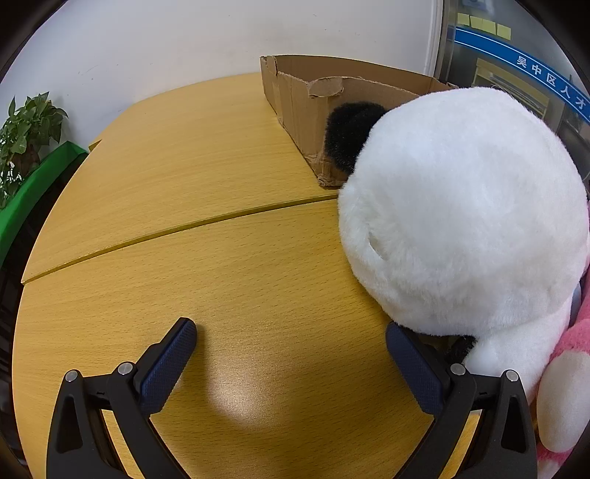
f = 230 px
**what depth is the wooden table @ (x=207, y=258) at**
12.9 centimetres

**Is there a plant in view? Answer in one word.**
Yes

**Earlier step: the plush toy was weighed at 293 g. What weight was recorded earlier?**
The recorded weight was 293 g.

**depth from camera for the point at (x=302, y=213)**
15.6 centimetres

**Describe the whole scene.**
A wooden table fills most of the view, with two dark gripper fingers at the bottom edge. A large white plush toy with black parts sits on the right, next to something pink and fluffy, with an open cardboard box behind it. A leafy plant stands by a green surface on the left, and a blue sign with white Chinese characters is at the upper right.

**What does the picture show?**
A gripper's two dark fingers reach over a wooden table with a white and black plush toy and an open cardboard box on it.

